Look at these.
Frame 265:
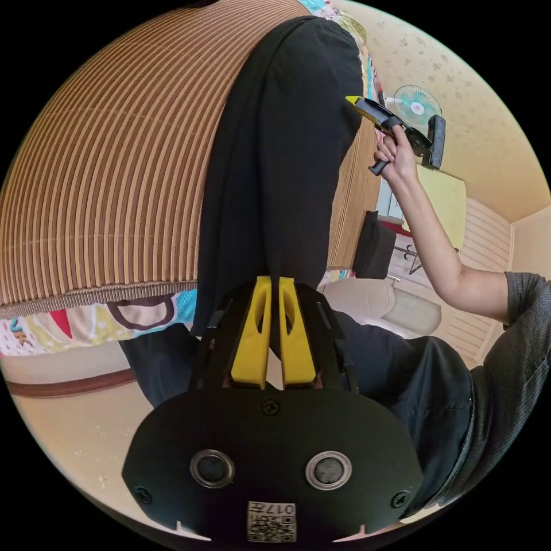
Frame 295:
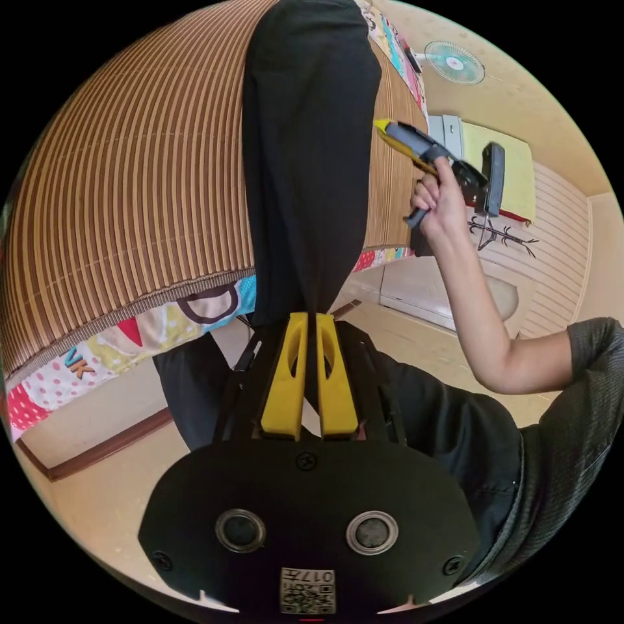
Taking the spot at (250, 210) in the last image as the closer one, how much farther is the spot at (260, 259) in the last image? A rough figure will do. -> approximately 38 mm
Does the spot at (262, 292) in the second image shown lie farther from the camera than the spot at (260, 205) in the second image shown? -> yes
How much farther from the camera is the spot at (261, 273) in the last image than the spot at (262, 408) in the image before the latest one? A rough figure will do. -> 240 mm
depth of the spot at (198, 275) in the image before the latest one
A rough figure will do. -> approximately 209 mm
